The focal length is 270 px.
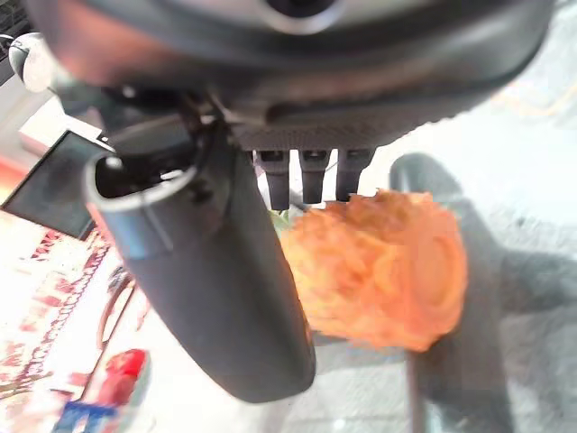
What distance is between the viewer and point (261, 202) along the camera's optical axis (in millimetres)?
67

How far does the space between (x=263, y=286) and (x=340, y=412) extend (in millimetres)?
186

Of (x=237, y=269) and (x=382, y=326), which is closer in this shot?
(x=237, y=269)

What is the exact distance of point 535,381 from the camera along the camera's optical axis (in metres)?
0.118

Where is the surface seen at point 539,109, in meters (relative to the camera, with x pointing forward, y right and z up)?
(0.175, 0.162, 0.073)

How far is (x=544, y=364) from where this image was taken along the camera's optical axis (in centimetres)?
11.8

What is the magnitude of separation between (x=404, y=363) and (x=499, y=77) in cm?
17.4

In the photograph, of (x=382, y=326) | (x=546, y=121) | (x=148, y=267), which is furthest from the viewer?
(x=546, y=121)

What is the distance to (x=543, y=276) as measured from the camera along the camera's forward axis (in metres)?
0.133

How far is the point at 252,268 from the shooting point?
0.061m

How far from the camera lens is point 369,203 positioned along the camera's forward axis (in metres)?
0.138

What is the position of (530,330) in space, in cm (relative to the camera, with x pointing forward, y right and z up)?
(12.8, 11.4, -5.0)

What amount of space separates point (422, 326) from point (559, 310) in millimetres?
61

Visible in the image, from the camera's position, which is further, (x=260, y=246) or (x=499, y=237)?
(x=499, y=237)

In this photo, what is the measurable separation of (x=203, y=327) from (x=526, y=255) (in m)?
0.165

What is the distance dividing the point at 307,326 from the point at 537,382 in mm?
108

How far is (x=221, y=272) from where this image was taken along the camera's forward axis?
5.6 cm

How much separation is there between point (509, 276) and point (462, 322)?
3.5 cm

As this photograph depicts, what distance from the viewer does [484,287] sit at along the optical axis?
6.05 inches

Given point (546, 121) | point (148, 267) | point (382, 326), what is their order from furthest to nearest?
point (546, 121), point (382, 326), point (148, 267)

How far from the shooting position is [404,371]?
17.2 centimetres

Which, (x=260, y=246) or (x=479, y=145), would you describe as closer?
(x=260, y=246)

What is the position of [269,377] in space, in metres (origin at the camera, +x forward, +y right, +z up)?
(0.080, -0.005, -0.045)
